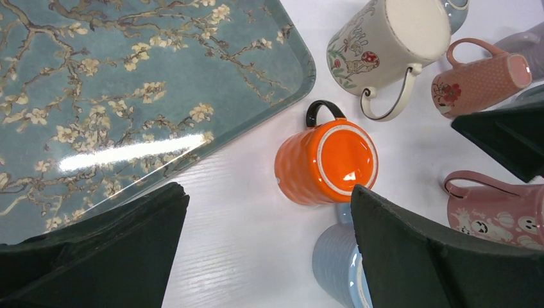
**In a coordinate system for this image where y increases upward, would the orange mug @ column 325, row 156 get a higher y value than the pink faceted mug @ column 480, row 83?**
no

**With zero at the image's left edge, would a horizontal ruler reading at the cream mug @ column 393, row 38 exceed one at the pink faceted mug @ column 480, row 83?**
no

**Starting at the middle of the photo, does the path to the cream mug @ column 393, row 38 head away from or towards the left border?**
away from

**To back away from the pink faceted mug @ column 480, row 83, should the gripper move toward the right or left side of the image?**
left

